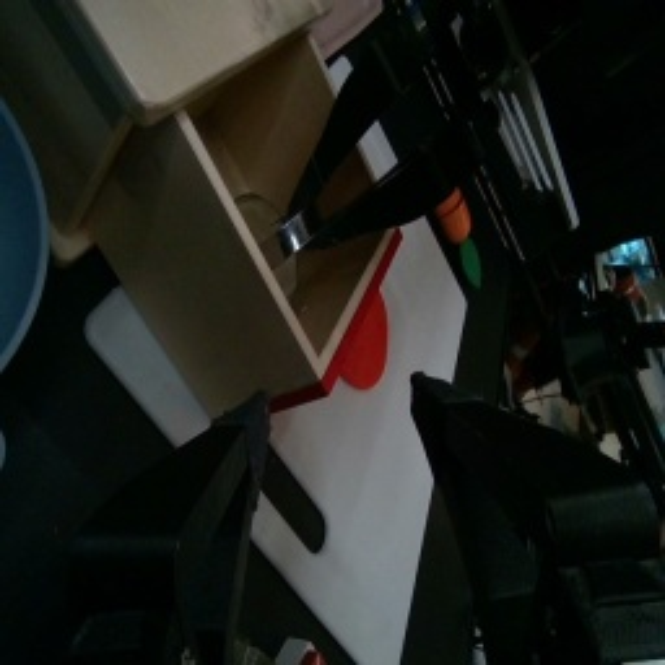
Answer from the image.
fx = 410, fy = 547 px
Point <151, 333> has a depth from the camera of 22.1 centimeters.
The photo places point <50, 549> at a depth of 17.0 centimeters.
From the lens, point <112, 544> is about 7.0 centimeters away.
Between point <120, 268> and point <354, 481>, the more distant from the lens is point <354, 481>.
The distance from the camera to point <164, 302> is 20.3 centimeters.
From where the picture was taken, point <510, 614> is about 9.9 centimeters away.
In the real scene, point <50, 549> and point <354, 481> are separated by 19.1 centimeters, point to point.
